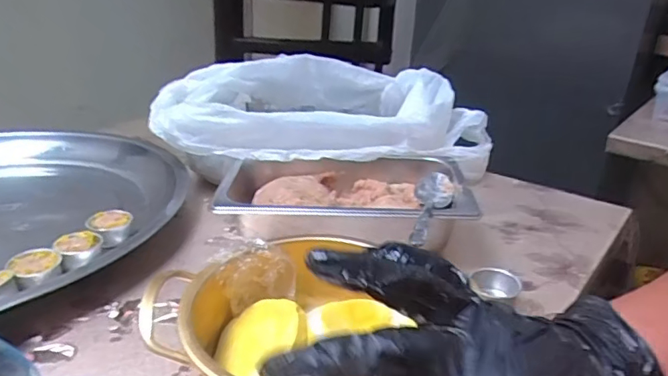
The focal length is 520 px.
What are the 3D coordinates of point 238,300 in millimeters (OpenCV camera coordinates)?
(-74, 88, 403)

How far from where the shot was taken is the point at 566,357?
0.762 ft

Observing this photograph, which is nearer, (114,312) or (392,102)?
(114,312)

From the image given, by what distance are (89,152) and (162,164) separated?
0.128 metres

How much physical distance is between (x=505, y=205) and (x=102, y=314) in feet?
1.567

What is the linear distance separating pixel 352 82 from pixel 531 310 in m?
0.440

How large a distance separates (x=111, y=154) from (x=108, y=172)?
0.107 feet

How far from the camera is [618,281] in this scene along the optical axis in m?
0.677

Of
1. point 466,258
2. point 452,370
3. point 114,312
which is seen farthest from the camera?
point 466,258

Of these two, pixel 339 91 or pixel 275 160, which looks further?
pixel 339 91

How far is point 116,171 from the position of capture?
27.89 inches

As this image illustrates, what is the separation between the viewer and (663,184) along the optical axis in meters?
1.646

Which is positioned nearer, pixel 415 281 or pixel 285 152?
pixel 415 281

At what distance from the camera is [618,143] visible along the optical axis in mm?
928

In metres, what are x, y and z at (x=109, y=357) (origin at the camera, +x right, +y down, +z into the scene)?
(-0.171, 0.130, 0.394)

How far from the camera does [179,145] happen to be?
614 mm

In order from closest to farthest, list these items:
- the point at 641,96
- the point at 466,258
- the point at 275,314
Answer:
the point at 275,314 < the point at 466,258 < the point at 641,96

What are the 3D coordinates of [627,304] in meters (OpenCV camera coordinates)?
(0.163, 0.064, 0.286)

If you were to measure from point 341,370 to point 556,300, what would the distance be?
1.099 feet

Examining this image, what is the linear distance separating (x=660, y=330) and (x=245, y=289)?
0.274 metres

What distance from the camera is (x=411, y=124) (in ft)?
2.081

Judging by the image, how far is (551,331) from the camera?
245 mm

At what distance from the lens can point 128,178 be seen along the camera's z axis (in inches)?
27.27
